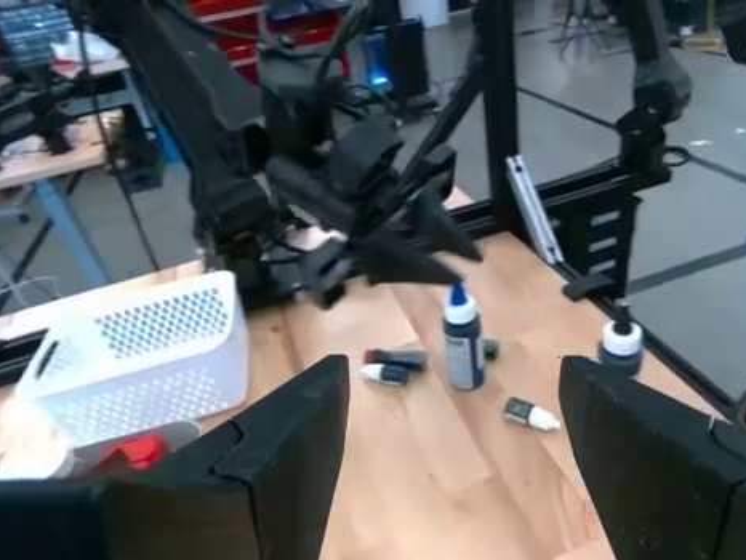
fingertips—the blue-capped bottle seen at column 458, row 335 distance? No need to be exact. My estimate: 0.36 m.
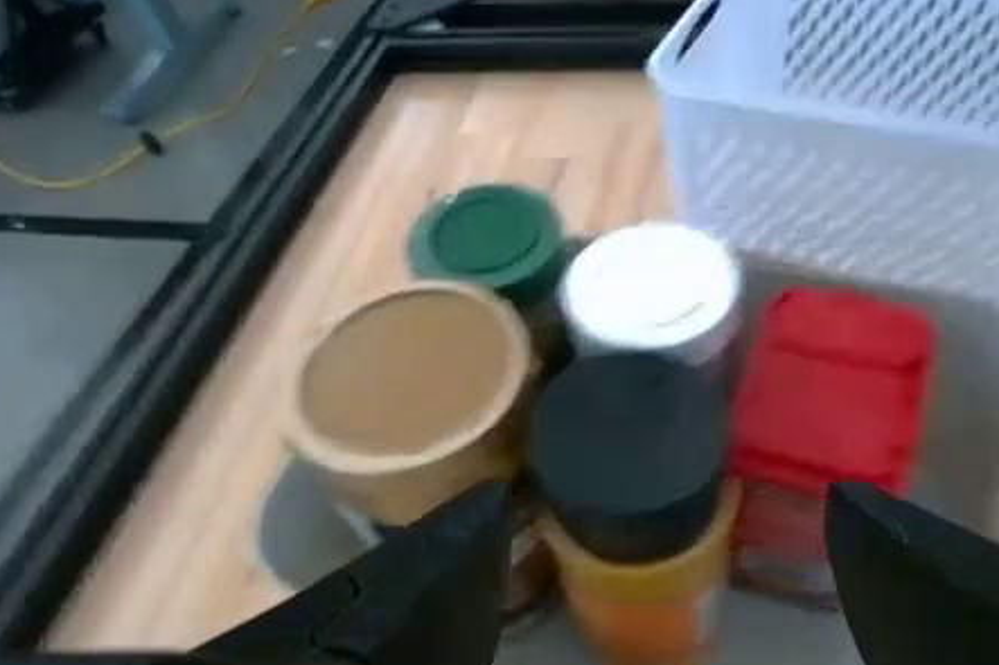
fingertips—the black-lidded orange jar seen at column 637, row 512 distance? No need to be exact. My estimate: 0.04 m.
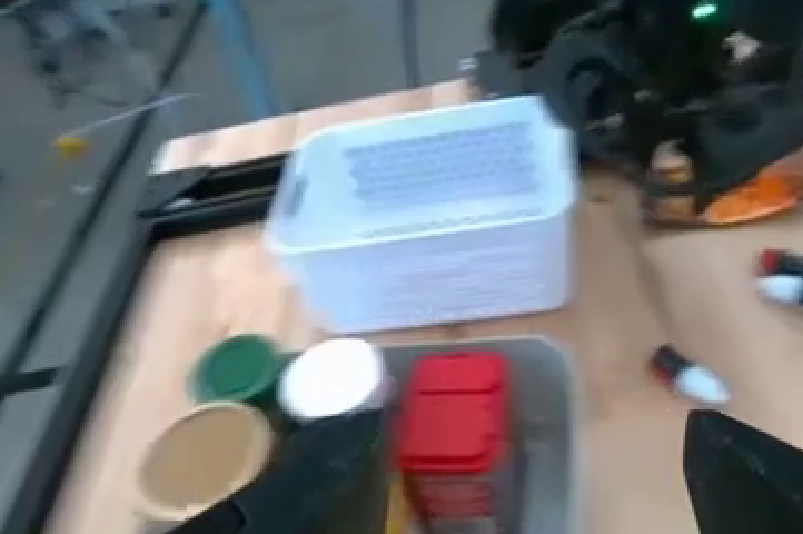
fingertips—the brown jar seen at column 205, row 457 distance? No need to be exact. My estimate: 0.23 m.
